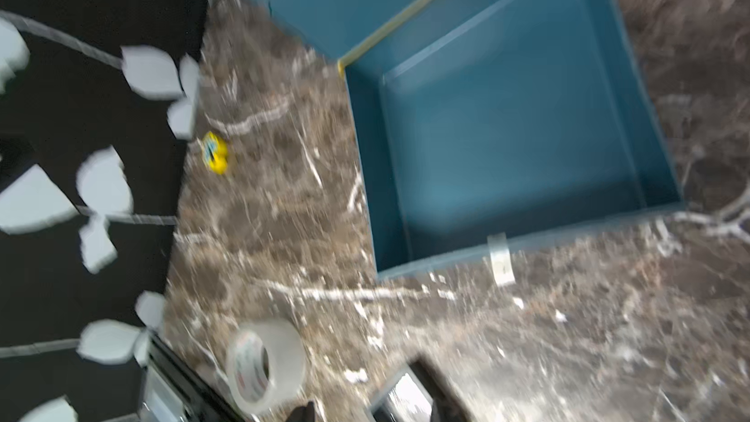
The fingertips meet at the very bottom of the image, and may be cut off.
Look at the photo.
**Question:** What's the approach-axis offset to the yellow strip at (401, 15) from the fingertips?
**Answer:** 8.8 inches

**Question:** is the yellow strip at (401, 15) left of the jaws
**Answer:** no

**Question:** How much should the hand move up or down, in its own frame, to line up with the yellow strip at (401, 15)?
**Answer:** 5.1 inches up

